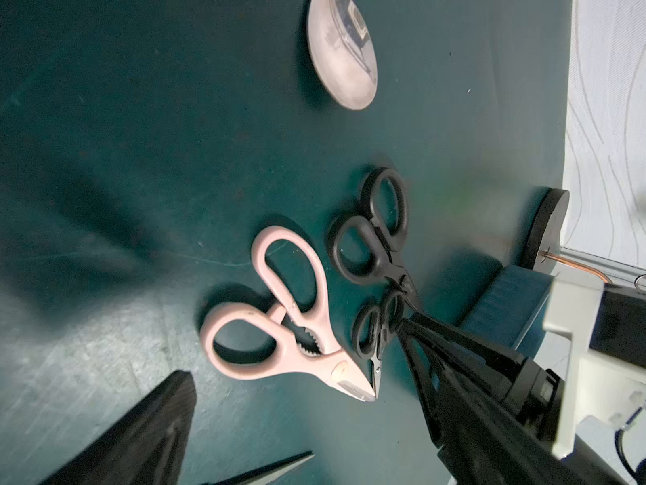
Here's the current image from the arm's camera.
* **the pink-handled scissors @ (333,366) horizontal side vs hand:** right
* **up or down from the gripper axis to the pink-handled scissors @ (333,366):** down
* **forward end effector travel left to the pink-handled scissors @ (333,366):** 7.1 cm
